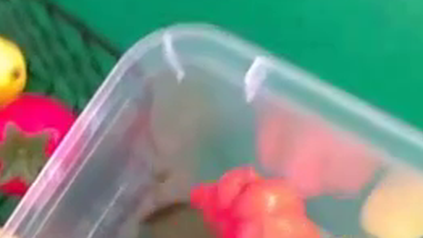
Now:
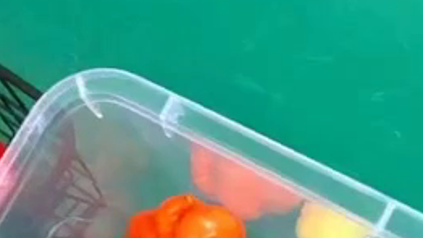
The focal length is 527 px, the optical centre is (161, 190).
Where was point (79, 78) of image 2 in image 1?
[166, 36]
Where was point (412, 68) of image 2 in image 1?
out of view
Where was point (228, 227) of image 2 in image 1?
[288, 203]
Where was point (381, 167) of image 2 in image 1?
out of view
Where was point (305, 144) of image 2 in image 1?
hidden
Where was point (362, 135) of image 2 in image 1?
out of view
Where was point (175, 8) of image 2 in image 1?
out of view
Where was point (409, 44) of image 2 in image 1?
out of view
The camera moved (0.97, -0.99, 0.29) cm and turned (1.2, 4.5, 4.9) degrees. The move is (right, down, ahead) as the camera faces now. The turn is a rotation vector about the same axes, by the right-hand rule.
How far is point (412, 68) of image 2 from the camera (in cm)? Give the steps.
Same point in image 1: out of view, so can't triangulate
Depth by eye ≈ 32.6 cm
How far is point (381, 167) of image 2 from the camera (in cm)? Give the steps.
Same point in image 1: out of view, so can't triangulate
Depth by eye ≈ 31.9 cm
